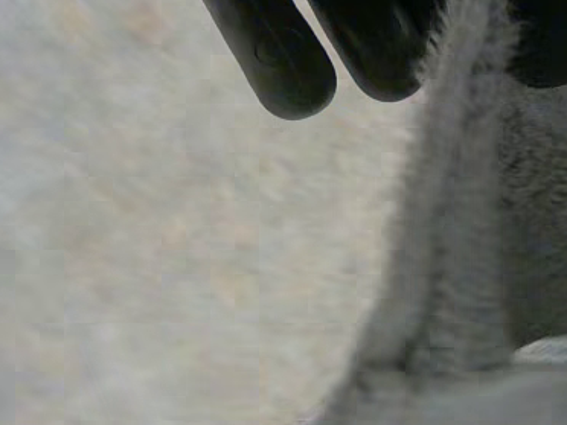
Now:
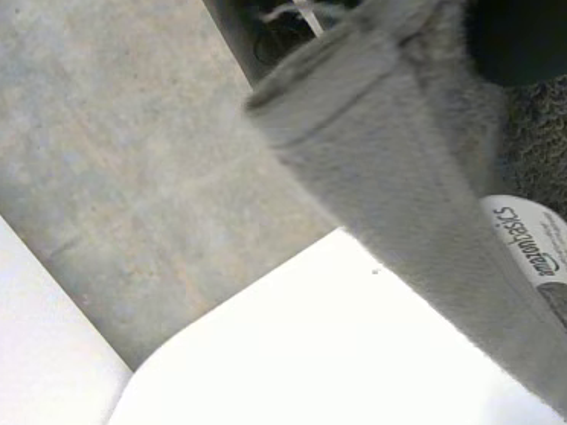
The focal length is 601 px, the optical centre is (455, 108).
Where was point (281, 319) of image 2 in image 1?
out of view
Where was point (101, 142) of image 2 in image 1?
[45, 331]
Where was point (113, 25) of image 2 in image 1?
[70, 201]
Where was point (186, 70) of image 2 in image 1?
[145, 248]
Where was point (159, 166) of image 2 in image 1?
[108, 357]
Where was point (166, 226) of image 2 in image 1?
out of view
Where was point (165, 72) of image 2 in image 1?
[122, 250]
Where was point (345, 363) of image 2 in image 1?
out of view
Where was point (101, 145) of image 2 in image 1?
[45, 334]
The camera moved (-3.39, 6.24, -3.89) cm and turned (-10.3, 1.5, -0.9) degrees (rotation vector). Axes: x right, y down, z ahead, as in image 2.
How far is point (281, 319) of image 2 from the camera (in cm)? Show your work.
Same point in image 1: out of view, so can't triangulate
Depth ≈ 53.4 cm
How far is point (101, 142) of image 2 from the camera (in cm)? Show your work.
Same point in image 1: (45, 331)
Lens distortion: too large to triangulate
Depth ≈ 58.2 cm
